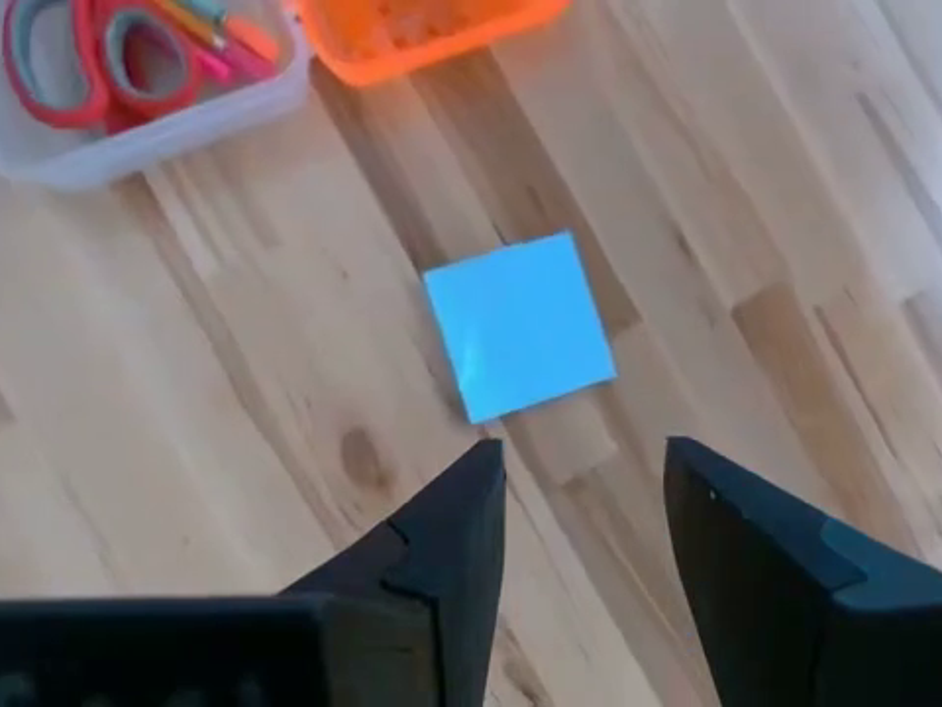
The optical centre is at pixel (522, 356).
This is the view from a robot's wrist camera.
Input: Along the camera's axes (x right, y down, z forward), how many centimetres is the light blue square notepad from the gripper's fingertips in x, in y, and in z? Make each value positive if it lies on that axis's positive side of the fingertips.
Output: (-2.1, -4.7, 19.9)
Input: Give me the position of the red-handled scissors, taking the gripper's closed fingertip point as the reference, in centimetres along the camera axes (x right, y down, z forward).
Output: (-18.7, -12.6, 16.1)
